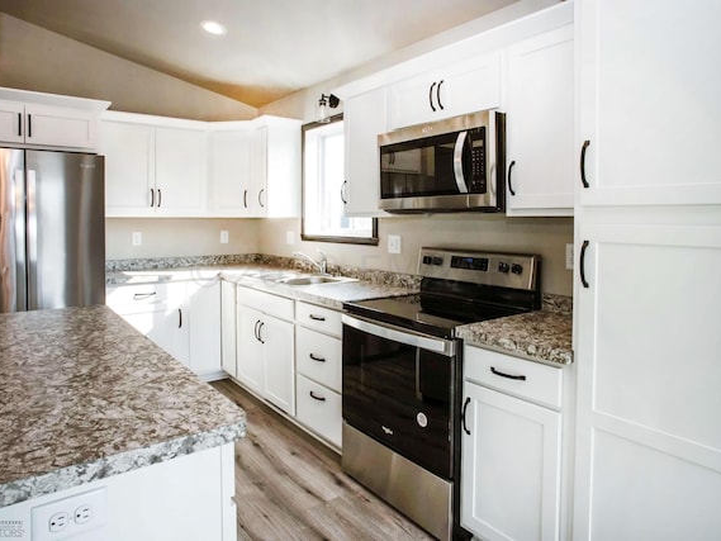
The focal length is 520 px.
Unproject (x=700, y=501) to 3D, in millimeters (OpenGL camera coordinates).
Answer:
(884, -600, -1367)

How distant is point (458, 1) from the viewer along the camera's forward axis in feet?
8.21

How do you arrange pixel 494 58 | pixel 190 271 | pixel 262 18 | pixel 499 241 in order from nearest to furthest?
pixel 494 58 < pixel 499 241 < pixel 262 18 < pixel 190 271

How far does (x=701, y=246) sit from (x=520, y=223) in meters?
1.13

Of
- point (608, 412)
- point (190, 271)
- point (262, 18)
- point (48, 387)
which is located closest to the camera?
point (48, 387)

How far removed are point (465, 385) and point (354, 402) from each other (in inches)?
27.7

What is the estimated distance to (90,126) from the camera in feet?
11.4

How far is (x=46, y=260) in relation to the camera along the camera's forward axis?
3.16m

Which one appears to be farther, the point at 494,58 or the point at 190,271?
the point at 190,271

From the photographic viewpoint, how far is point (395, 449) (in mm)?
2241

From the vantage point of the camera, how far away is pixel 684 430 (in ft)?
4.53

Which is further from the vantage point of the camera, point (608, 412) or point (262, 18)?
point (262, 18)

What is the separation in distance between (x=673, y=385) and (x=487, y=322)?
72 centimetres

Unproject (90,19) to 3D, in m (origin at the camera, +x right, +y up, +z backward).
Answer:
(-1.82, 1.69, -3.47)

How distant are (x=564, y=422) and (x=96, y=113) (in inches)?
135

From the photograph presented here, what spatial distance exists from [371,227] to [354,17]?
126 centimetres

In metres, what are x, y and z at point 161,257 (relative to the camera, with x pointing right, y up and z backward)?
(-1.67, 0.11, -4.33)

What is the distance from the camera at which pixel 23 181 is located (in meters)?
3.07

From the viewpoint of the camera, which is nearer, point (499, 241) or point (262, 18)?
point (499, 241)

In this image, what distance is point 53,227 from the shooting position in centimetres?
318

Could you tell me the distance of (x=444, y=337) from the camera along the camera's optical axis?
1.96m

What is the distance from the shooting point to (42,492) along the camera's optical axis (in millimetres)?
766

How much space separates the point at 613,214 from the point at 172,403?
1.29 m
